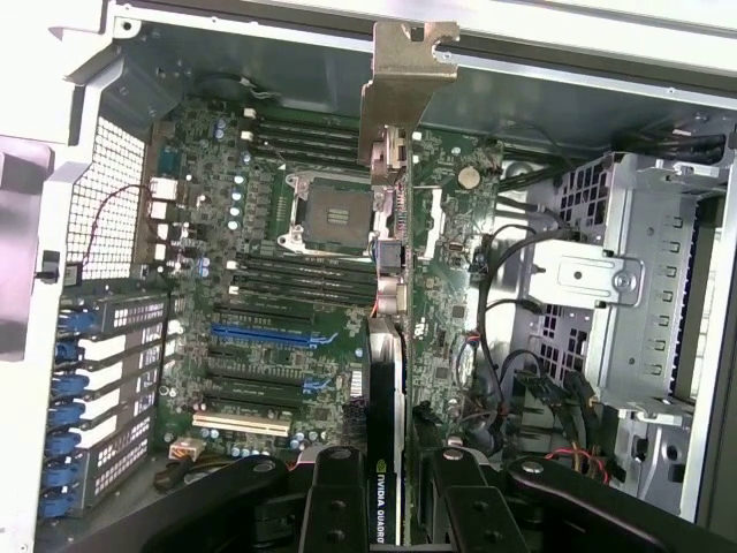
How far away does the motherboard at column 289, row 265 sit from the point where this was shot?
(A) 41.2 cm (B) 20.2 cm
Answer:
(A) 41.2 cm
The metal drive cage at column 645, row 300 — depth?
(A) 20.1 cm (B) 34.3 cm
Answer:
(B) 34.3 cm
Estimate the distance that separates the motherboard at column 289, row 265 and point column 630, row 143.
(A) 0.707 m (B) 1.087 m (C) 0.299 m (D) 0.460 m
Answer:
(C) 0.299 m
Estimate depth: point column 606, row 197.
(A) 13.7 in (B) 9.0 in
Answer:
(A) 13.7 in
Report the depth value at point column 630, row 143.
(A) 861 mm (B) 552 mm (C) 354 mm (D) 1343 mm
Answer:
(C) 354 mm
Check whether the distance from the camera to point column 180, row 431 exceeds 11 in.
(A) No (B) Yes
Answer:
(B) Yes
